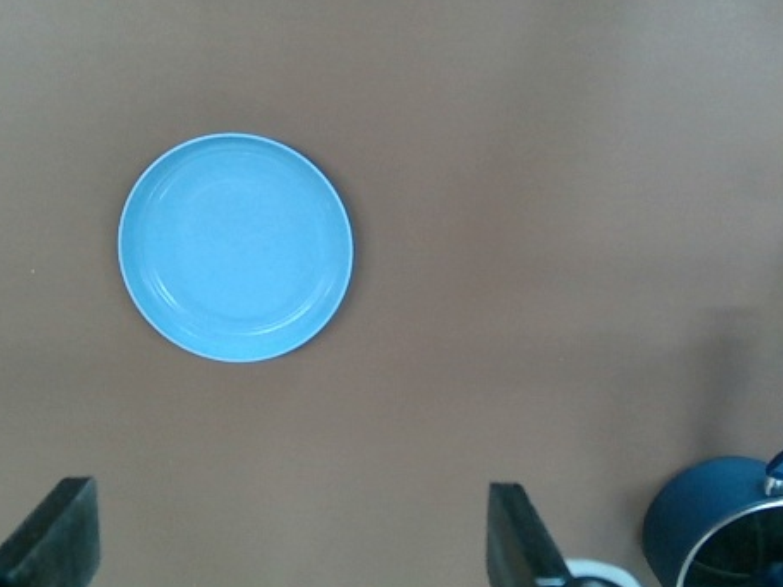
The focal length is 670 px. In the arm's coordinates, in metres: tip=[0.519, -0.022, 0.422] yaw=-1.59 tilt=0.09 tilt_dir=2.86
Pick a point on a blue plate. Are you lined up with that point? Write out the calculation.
Blue plate: at (234, 248)
Where the gripper would land: (336, 227)
Gap right in the image ~ -0.091 m
Gap up in the image ~ -0.019 m
Image right, in the arm's axes = (cos(yaw), sin(yaw)) = (cos(-1.59), sin(-1.59)) = (-0.019, -1.000)
Image up, in the arm's axes = (-sin(yaw), cos(yaw)) = (1.000, -0.019)
Move = gap right * image right + gap up * image up = -0.091 * (-0.019, -1.000) + (-0.019) * (1.000, -0.019) = (-0.017, 0.091) m
New position = tip + move = (0.519, -0.022) + (-0.017, 0.091) = (0.502, 0.069) m
Distance to move = sqrt((-0.017)**2 + 0.091**2) = 0.093 m
Lined up (within 0.02 m)? 0.093 >= 0.02, so no
